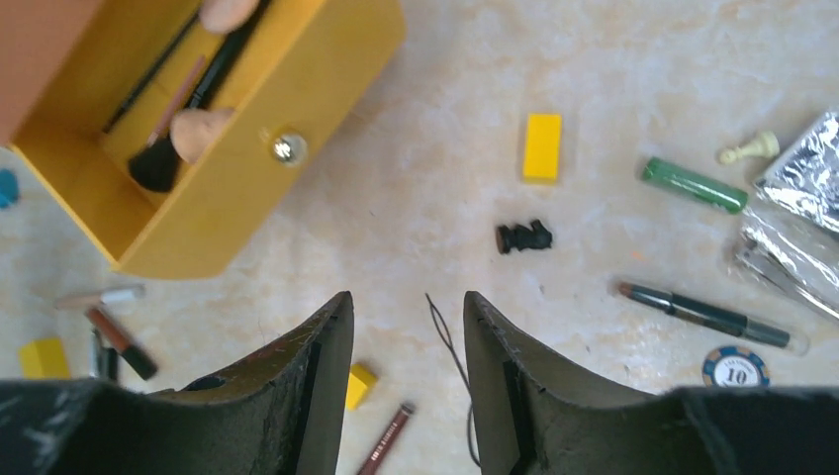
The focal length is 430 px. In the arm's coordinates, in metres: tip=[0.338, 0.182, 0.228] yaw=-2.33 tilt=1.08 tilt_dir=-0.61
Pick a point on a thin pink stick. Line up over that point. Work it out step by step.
Thin pink stick: at (179, 99)
Going straight down, the gripper lands at: (482, 314)
Offset right in the picture ≈ -0.205 m
Offset up in the picture ≈ 0.156 m
Picture right, in the arm's axes = (cos(yaw), sin(yaw)) = (cos(-2.33), sin(-2.33)) = (-0.688, -0.725)
Picture up, in the arm's axes = (-sin(yaw), cos(yaw)) = (0.725, -0.688)
Move = offset right · picture right + offset up · picture up = -0.205 · (-0.688, -0.725) + 0.156 · (0.725, -0.688) = (0.254, 0.041) m
New position = tip + move = (0.338, 0.182) + (0.254, 0.041) = (0.592, 0.223) m
Length of the move = √(0.254² + 0.041²) = 0.257 m
Lined up before the move (within 0.02 m)? 0.257 ≥ 0.02, so no
